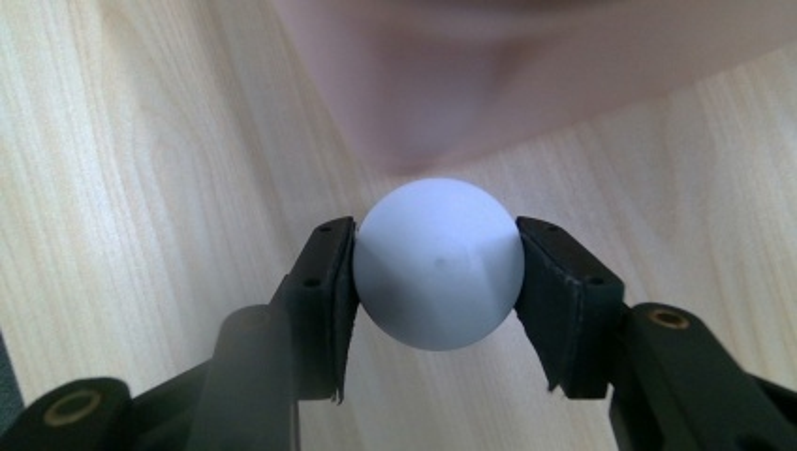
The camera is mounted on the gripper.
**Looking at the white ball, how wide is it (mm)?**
39 millimetres

